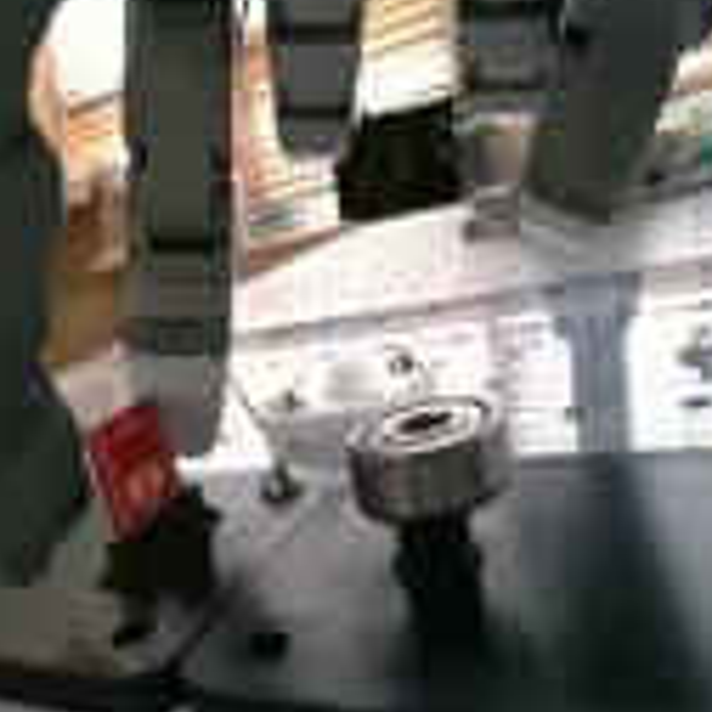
Operator: Estimate, in the real 3D scene, the distance from pixel (613, 353) to pixel (127, 528). Reply in plain English.
Robot: Estimated: 14.3 cm.
Operator: What's the depth to pixel (437, 115)? Reply in plain English.
Robot: Pixel (437, 115) sits about 246.1 cm away.
Operator: what is distance of pixel (692, 347) to the camera
Reply in plain English.
Robot: Maybe 21.4 cm.
